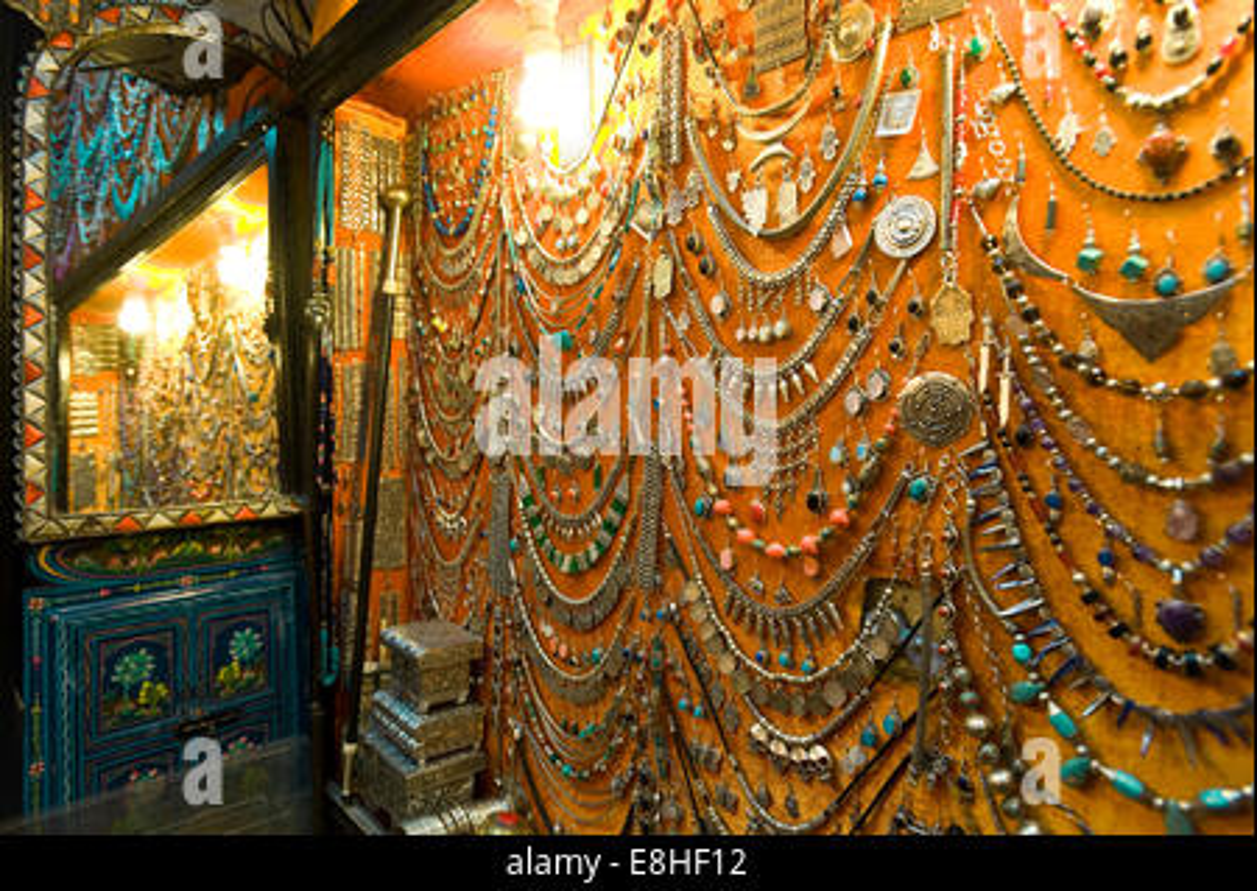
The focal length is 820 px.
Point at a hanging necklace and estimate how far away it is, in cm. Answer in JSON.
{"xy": [1096, 593], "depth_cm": 65.7}
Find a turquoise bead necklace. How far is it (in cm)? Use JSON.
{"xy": [1071, 724], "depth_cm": 67.0}
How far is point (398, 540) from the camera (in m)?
1.51
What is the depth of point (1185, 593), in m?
0.62
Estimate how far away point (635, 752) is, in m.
1.04
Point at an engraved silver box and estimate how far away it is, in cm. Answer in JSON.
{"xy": [431, 663], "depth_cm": 123.6}
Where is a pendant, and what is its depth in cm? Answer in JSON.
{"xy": [1152, 317], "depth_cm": 63.1}
